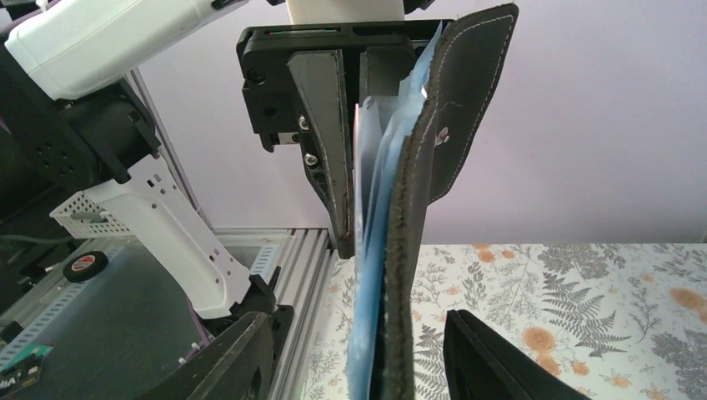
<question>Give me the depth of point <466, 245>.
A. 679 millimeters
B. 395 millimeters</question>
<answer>A.</answer>
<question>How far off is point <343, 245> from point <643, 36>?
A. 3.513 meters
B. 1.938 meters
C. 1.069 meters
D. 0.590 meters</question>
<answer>D.</answer>
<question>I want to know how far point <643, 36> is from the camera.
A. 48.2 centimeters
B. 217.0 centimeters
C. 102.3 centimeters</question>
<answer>A.</answer>
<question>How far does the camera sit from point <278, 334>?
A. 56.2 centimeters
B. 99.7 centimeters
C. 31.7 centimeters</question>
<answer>A.</answer>
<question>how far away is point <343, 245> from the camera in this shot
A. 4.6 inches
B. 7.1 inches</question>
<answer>A.</answer>
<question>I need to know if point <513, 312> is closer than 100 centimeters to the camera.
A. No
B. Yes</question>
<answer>B.</answer>
